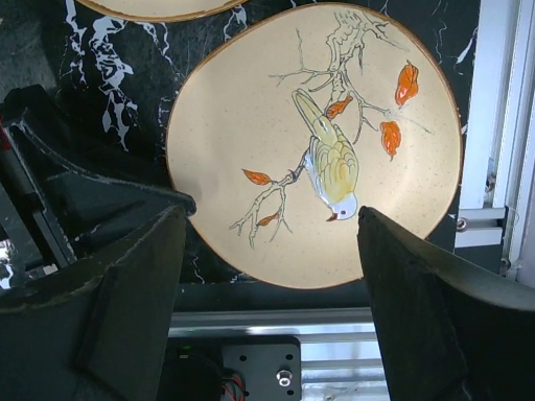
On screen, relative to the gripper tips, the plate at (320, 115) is higher.
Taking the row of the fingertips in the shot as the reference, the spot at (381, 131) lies above it.
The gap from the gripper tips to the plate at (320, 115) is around 153 millimeters.
